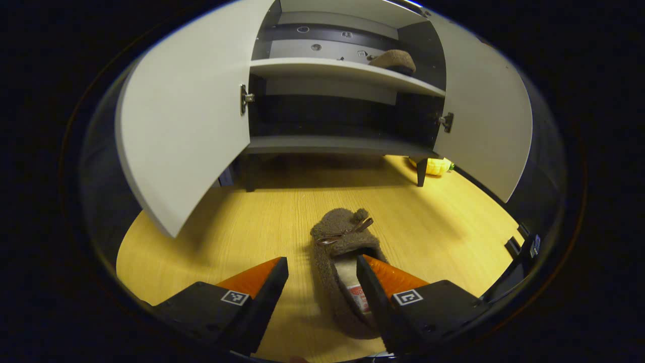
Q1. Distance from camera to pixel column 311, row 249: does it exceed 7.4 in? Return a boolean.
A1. True

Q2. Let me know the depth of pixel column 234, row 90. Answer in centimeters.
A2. Approximately 18.2 cm

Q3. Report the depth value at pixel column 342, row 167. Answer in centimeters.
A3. Approximately 50.2 cm

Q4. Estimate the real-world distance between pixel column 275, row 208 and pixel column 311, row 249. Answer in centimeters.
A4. Approximately 13.2 cm

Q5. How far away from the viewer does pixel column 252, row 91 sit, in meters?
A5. Approximately 0.308 m

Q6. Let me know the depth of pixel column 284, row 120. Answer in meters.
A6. Approximately 0.525 m

